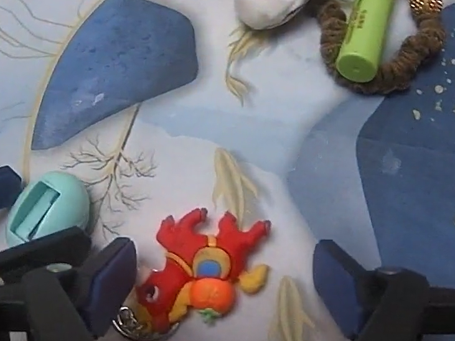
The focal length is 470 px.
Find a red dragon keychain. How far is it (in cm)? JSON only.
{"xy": [200, 276], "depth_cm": 16.3}
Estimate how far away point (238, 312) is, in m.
0.165
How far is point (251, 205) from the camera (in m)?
0.180
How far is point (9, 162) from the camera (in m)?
0.200
